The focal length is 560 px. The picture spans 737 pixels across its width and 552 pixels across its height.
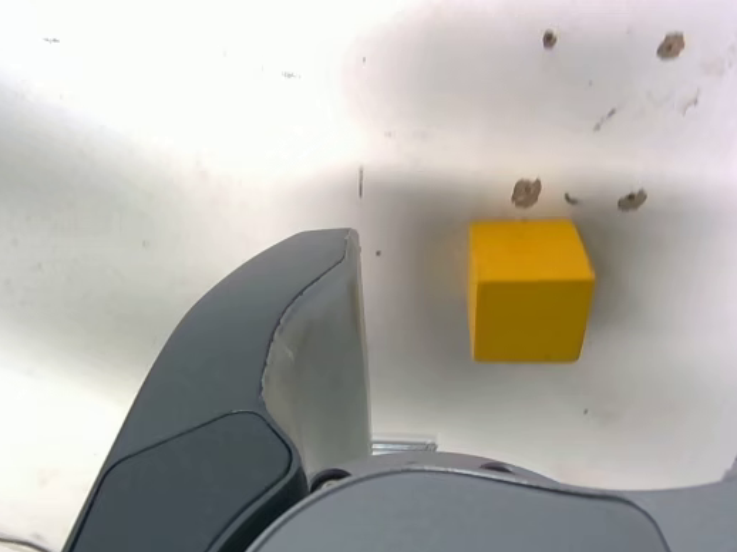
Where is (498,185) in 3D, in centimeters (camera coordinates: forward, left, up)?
(21.5, -5.0, 3.4)

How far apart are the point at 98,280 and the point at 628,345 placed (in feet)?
0.818

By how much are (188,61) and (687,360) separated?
9.75 inches

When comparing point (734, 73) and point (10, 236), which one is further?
point (10, 236)

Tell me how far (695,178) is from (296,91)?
0.148 meters

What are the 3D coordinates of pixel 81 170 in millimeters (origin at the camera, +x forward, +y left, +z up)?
(227, 119, 44)

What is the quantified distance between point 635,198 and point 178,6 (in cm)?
17.8

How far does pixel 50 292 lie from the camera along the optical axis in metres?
0.269

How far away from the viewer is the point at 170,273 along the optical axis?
255mm

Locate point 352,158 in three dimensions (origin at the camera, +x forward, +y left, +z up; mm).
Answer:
(213, 6, 45)

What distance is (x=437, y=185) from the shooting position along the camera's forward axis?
0.217m

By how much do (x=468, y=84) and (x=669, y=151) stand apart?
76 mm

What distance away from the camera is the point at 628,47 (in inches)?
7.17

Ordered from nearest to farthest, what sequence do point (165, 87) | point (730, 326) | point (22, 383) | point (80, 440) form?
point (165, 87), point (730, 326), point (22, 383), point (80, 440)

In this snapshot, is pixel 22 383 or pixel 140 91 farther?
pixel 22 383

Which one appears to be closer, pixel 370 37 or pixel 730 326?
pixel 370 37

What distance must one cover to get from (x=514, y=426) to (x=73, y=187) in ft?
0.796

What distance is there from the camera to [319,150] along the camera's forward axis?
21.3 centimetres

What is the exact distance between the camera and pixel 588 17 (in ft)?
0.584

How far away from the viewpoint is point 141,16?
0.620 ft

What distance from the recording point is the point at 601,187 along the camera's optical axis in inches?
8.32

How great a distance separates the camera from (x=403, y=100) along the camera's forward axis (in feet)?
0.652

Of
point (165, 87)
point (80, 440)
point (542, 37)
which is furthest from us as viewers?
point (80, 440)
